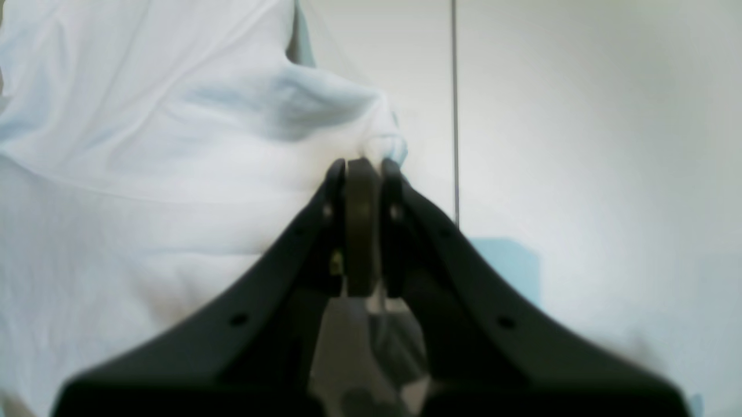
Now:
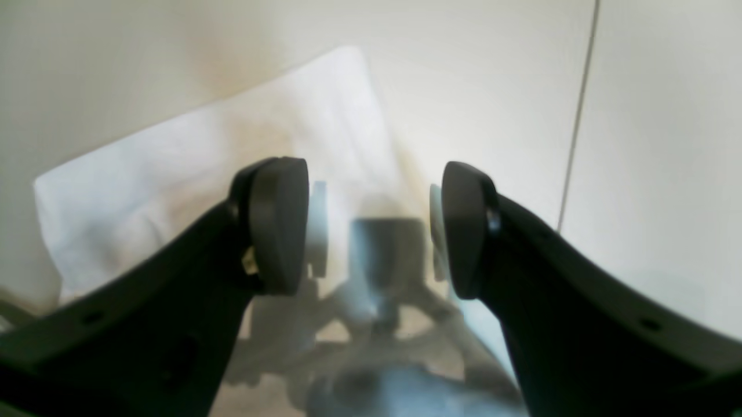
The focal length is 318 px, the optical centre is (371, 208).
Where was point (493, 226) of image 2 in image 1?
on the gripper
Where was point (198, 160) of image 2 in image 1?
[84, 107]
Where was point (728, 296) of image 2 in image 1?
[717, 81]
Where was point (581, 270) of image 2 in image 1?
on the gripper
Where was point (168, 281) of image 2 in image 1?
on the gripper
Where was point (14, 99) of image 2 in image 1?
out of view
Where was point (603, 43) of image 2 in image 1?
out of view
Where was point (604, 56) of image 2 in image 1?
out of view
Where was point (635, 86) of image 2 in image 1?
out of view
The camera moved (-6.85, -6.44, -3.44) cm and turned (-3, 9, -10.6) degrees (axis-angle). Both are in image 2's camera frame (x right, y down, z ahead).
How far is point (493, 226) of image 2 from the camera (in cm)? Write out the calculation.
In image 1: it moves with the camera, so can't triangulate
Depth ≈ 8.0 cm
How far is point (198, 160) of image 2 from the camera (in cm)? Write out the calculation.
In image 1: (84, 107)
Lens distortion: small
With the camera's turn undone = (84, 107) rotated by (3, -9, 10.6) degrees = (0, 1)
Parallax in x = 0 - 198 = -198 px
Pixels from centre = 0 - 371 = -371 px
Depth = (focal length * move right - pixels from centre * move ahead) / parallax = (318 * (-6.85) - (-371) * (-3.44)) / (-198) = (-2178.3 - 1276.24) / (-198) = -3454.54 / (-198) = 17.4 cm
